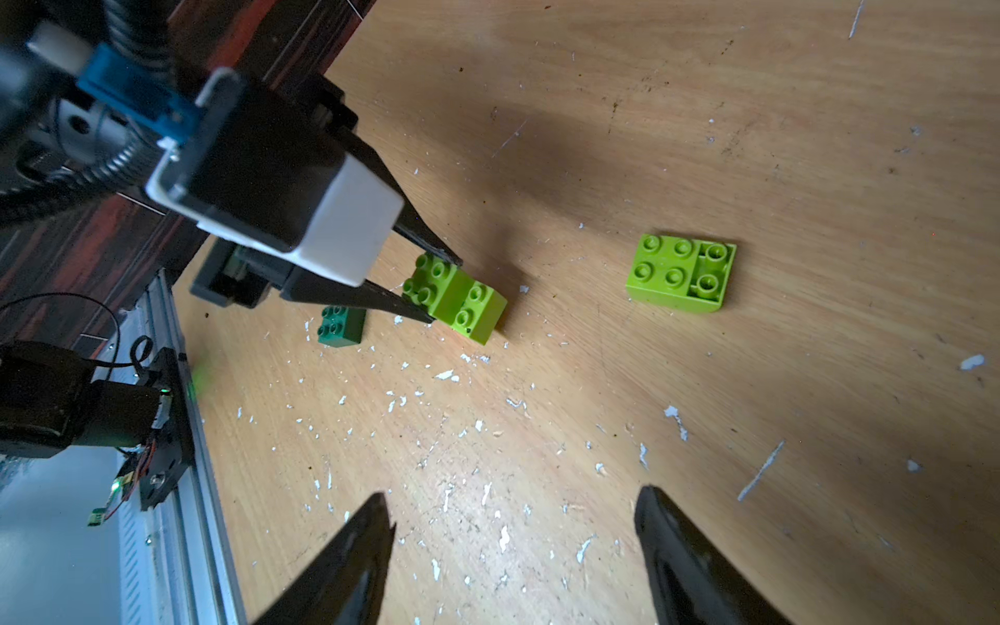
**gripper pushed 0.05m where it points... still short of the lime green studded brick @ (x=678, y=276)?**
yes

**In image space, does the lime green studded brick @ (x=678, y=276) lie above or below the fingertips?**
In the picture, the lime green studded brick @ (x=678, y=276) is above the fingertips.

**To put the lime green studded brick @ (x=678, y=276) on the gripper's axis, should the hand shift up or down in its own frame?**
Shift up.

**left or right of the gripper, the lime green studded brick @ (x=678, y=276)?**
Going by the photo, right.

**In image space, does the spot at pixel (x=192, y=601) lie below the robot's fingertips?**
Yes.

